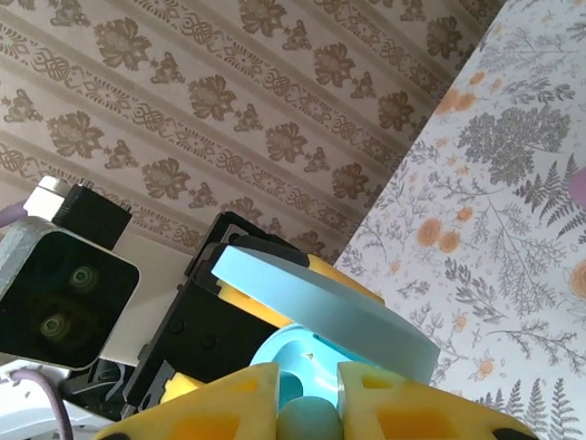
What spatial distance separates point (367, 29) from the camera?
2.196ft

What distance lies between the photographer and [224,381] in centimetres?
8.1

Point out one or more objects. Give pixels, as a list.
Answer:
- open case [299, 353]

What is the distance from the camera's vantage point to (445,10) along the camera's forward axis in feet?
2.27

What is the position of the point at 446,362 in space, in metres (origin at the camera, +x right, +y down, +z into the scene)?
(0.166, 0.155, 0.467)

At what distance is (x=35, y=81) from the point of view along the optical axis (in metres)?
0.57

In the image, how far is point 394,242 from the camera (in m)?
0.62

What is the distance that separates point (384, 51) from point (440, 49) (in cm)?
10.3

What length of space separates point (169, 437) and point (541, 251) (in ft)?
1.47

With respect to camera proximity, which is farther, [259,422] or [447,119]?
[447,119]

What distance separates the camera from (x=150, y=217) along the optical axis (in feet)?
2.25

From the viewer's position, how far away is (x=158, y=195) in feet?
2.22

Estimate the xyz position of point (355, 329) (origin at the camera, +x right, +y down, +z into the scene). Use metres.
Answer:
(0.012, 0.021, 0.084)

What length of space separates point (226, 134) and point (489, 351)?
0.47 meters

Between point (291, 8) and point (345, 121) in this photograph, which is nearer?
point (291, 8)

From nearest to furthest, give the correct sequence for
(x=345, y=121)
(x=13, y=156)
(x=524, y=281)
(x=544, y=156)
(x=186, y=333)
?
(x=186, y=333) → (x=524, y=281) → (x=544, y=156) → (x=13, y=156) → (x=345, y=121)

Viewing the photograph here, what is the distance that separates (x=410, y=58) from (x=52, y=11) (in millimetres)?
521

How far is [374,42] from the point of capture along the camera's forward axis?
26.79 inches
